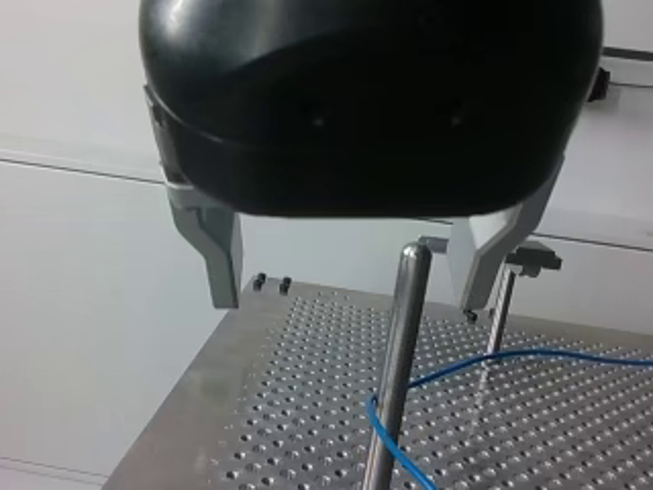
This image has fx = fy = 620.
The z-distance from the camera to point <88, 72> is 1392mm.
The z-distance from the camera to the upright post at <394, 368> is 240mm.
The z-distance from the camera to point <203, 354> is 491mm.
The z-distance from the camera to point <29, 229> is 1233mm.
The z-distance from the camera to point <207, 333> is 1261mm.
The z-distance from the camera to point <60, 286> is 1257mm.
